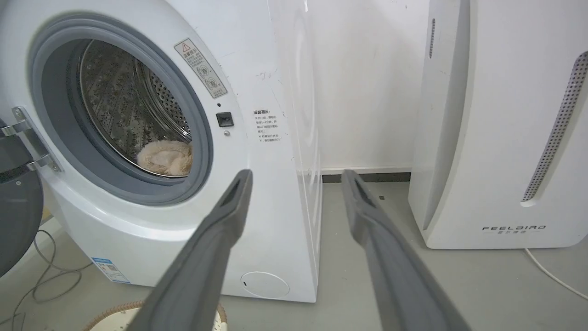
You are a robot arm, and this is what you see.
Q1. Say which is nearer to the lens: pixel [527, 275] or pixel [212, 143].
A1. pixel [212, 143]

Q2. Say which is nearer to the lens: pixel [314, 151] or pixel [131, 13].
A2. pixel [131, 13]

Q3. Say which is nearer to the lens: pixel [336, 300] or pixel [441, 67].
A3. pixel [441, 67]

Q4. What depth does the camera see pixel [341, 75] at (cm)? Just the number.
A4. 73.5

Q5. How far does pixel [131, 13] sit from pixel [314, 151] (cm)? Just the number.
A5. 48.2

Q6. Distance from pixel [341, 75] to pixel [527, 275] (cm)? Just the number.
A6. 73.0

